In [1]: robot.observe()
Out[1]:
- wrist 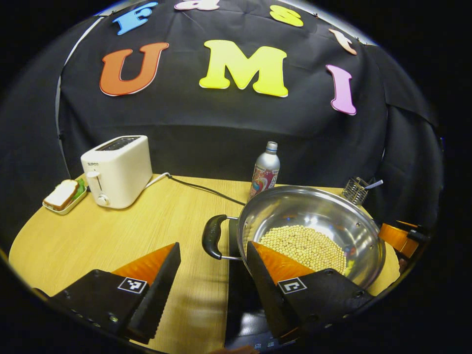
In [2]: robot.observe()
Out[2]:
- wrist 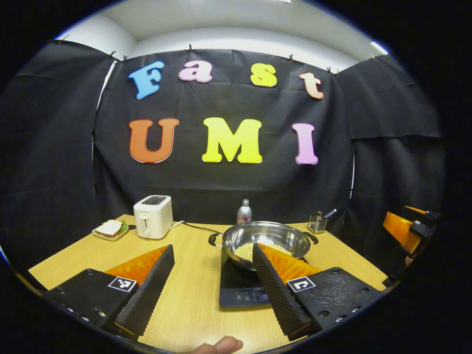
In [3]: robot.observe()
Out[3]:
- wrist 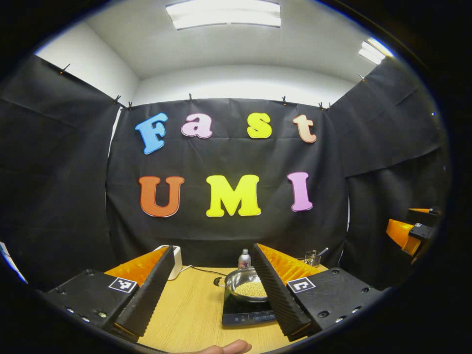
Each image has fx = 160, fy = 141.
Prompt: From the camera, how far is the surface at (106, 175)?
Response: approx. 85.7cm

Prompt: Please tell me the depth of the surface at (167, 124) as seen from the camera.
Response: approx. 105.1cm

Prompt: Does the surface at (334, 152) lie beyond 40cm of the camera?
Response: yes

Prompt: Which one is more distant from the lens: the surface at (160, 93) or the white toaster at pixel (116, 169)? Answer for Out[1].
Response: the surface at (160, 93)

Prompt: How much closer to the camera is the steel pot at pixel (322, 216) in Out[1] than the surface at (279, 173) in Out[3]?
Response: 75.1cm

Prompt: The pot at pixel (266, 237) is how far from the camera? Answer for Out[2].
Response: approx. 47.7cm

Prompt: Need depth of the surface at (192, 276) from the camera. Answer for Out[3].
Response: approx. 59.4cm

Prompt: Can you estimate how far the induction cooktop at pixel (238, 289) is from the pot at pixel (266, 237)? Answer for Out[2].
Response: approx. 23.4cm

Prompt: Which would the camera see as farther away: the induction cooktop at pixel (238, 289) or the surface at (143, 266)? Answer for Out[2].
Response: the induction cooktop at pixel (238, 289)

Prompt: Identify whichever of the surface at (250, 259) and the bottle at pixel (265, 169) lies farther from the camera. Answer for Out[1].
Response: the bottle at pixel (265, 169)

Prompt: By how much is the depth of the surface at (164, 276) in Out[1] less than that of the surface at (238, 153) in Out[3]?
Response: 95.7cm

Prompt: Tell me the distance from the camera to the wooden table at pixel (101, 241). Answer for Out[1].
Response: approx. 19.8cm

